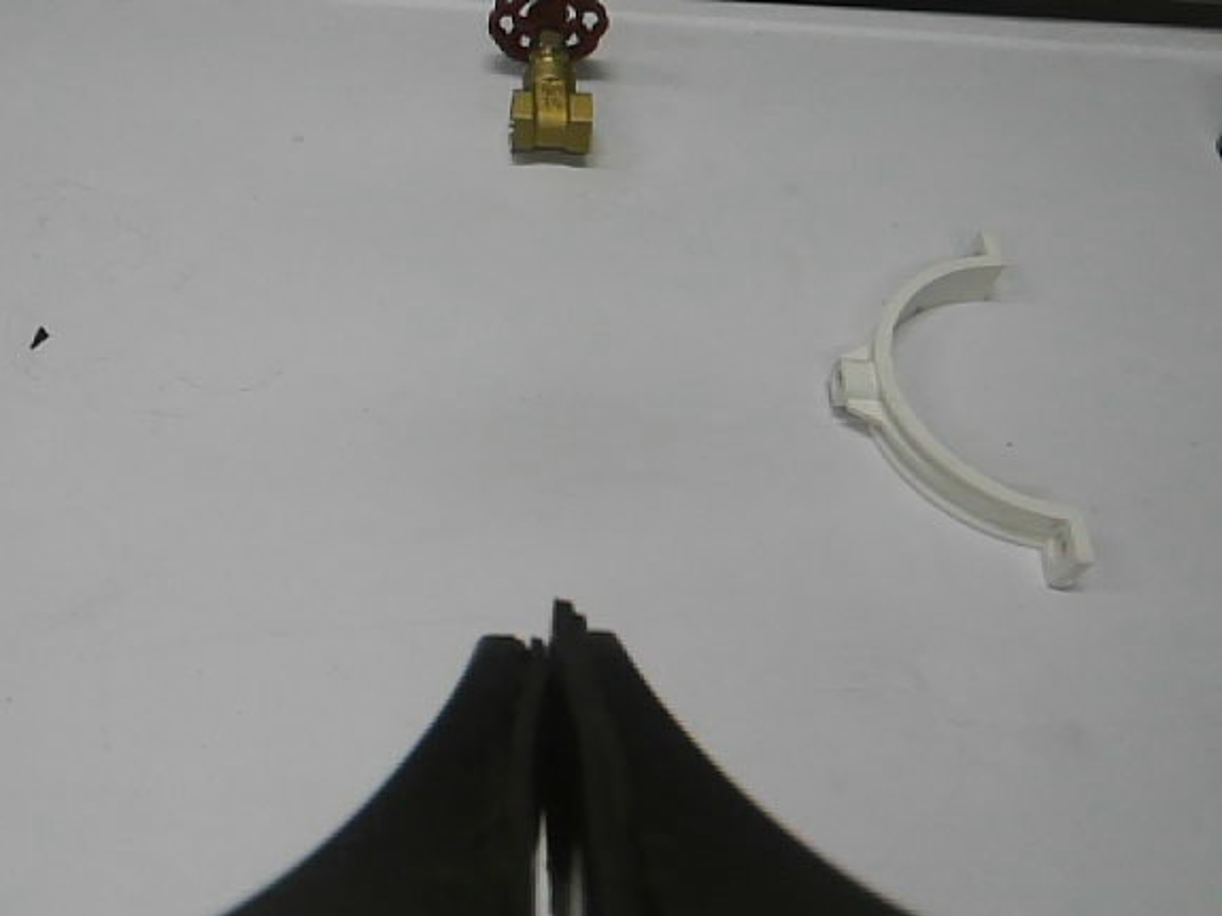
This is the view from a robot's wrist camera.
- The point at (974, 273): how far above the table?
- Its height is 1.5 centimetres.
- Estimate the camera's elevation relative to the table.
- The camera is at 30.6 centimetres.
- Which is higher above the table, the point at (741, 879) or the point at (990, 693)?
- The point at (741, 879) is higher.
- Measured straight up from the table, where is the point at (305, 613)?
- Its height is 0.0 centimetres.
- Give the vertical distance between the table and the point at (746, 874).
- Its height is 23.1 centimetres.
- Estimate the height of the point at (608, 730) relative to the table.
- It's 21.2 centimetres up.
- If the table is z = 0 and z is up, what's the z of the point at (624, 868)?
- It's 22.9 centimetres up.
